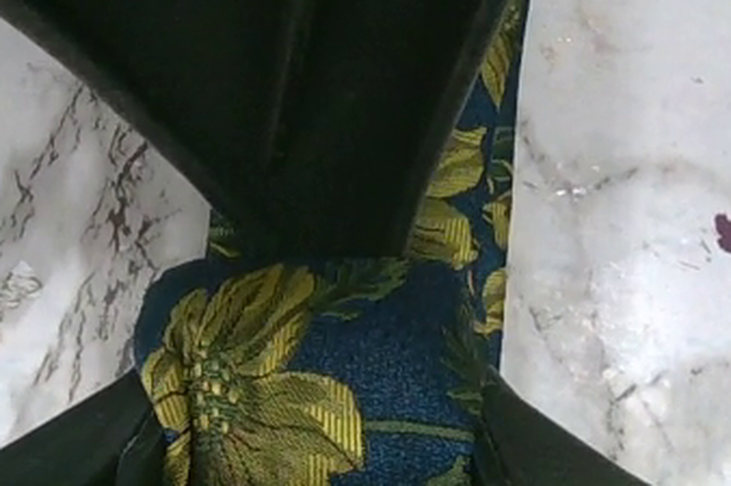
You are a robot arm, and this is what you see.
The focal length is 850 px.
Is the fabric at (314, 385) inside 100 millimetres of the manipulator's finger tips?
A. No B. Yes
B.
